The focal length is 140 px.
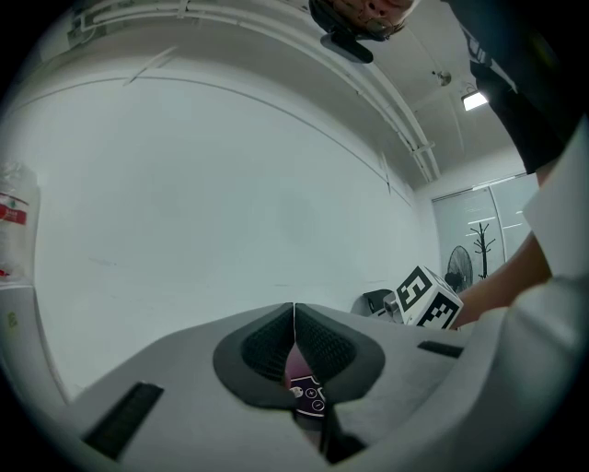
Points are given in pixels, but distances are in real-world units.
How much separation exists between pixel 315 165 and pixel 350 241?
0.536 meters

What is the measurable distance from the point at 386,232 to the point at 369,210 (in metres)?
0.323

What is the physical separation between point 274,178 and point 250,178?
0.124 meters

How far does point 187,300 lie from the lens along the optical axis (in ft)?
1.309

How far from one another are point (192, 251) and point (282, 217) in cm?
40.8

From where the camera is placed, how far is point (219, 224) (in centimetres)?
50.5

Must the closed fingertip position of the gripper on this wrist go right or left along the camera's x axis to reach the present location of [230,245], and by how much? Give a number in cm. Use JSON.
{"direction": "left", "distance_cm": 25.1}

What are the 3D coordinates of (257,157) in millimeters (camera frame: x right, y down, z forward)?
(-179, -396, 633)

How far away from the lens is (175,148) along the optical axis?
436 mm

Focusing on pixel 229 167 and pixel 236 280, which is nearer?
pixel 236 280

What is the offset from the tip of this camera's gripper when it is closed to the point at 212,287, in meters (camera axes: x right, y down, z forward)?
(-0.305, 0.136, 0.343)

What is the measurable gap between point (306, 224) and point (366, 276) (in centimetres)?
59.6

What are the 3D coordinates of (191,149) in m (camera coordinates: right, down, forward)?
(-0.446, -0.381, 0.475)

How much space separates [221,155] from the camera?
1.780 feet

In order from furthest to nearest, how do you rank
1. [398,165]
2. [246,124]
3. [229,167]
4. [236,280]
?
[398,165], [246,124], [229,167], [236,280]

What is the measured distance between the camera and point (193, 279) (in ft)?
1.396

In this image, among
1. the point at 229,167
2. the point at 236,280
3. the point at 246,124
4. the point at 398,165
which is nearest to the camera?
the point at 236,280

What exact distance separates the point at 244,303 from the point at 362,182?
1216mm

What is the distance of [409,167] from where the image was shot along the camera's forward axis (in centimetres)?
201.2

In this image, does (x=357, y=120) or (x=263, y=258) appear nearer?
(x=263, y=258)

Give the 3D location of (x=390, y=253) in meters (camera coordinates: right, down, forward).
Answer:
(0.913, 0.170, 1.134)

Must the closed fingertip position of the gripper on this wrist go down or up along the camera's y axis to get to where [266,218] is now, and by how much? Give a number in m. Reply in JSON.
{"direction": "up", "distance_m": 0.128}

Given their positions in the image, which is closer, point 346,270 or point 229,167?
point 229,167

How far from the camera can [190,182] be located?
1.528 ft

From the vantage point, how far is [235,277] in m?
0.502

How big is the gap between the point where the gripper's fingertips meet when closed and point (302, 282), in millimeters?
558

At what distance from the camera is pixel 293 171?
0.728 meters
